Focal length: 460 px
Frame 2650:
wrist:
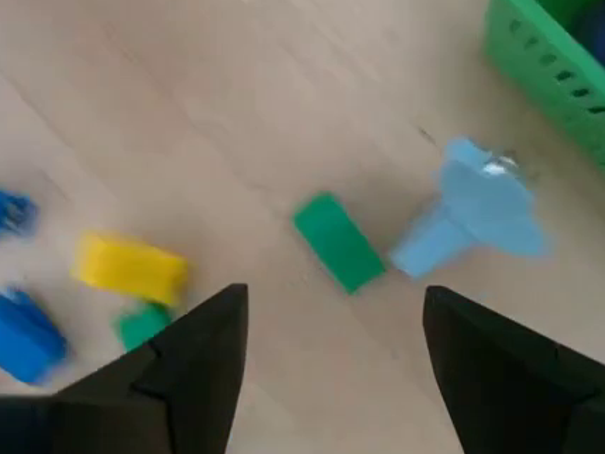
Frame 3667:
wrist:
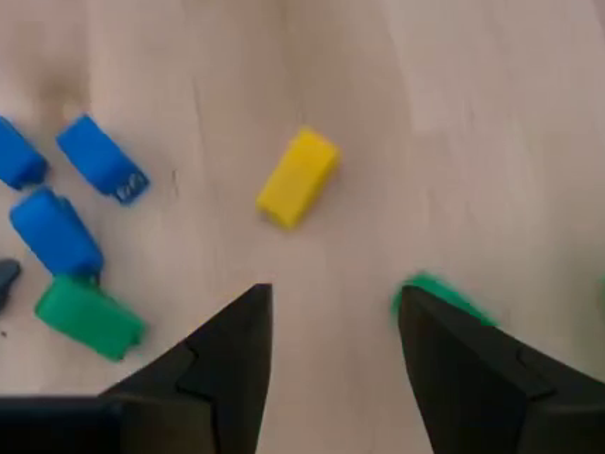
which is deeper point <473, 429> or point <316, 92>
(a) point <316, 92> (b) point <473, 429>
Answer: (a)
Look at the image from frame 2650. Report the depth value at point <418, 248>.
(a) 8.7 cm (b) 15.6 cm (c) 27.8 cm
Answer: (b)
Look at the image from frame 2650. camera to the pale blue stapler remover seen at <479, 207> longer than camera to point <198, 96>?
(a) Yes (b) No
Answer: (b)
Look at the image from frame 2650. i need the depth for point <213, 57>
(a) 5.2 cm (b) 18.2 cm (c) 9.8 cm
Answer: (b)
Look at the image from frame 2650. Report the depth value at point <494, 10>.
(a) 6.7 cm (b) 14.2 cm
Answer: (b)
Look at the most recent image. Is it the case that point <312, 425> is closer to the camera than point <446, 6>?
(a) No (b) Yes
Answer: (b)
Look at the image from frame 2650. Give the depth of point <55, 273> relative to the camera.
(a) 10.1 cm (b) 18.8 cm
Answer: (b)
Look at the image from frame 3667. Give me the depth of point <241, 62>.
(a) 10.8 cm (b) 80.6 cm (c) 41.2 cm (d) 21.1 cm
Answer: (d)
